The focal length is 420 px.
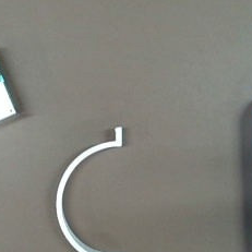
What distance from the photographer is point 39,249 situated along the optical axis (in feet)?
1.849

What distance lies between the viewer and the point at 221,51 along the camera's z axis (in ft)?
1.943

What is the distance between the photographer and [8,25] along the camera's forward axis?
1.848 feet

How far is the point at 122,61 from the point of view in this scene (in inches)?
22.77

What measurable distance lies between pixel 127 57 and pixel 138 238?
247 millimetres

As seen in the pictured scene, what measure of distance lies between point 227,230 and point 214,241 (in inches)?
0.92

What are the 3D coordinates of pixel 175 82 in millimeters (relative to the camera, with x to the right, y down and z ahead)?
(64, -57, 585)

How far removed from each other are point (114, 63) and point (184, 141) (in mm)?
142

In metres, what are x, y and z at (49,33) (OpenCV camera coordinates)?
(-0.103, -0.123, 0.569)

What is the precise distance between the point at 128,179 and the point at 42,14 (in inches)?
9.82

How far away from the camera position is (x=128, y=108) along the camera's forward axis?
22.77 inches

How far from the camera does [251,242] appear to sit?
59.4 cm

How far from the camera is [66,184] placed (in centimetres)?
56.7

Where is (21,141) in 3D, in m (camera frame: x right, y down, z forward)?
(-0.142, 0.021, 0.563)

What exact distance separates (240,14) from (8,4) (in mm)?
310

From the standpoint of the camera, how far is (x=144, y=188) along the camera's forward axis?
1.901 feet

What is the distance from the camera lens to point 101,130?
57.4 centimetres

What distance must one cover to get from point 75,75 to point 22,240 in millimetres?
237
